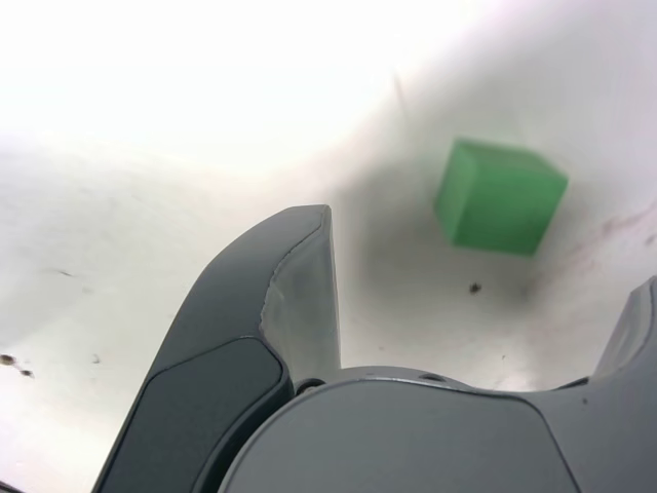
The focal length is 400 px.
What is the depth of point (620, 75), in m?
0.180
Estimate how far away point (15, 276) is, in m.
0.249
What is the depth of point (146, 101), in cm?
19.2
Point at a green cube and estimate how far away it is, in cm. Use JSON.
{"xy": [500, 195], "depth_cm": 17.3}
